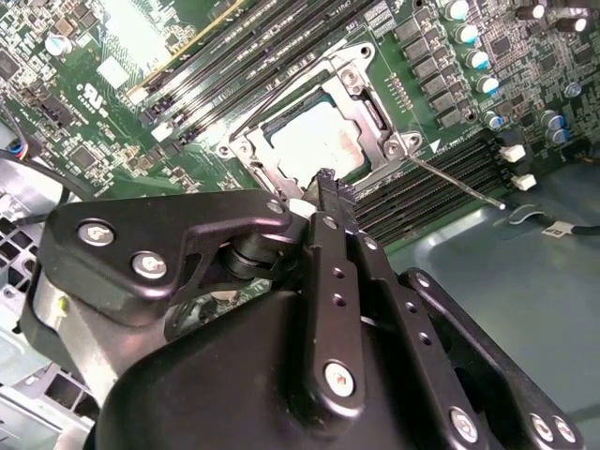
Would you say point <458, 27> or point <25, 237> is farther from the camera?
Farther: point <25, 237>
By how much does the camera's distance to point <185, 182> exceed its distance to point <143, 35> in centimetres?
Around 4.2 cm, I think.
Range to point <183, 177> in centimetres?
Maybe 22.7 cm.
What's the depth of point <460, 288> in this frame in centimetres?
Its depth is about 20.1 cm.
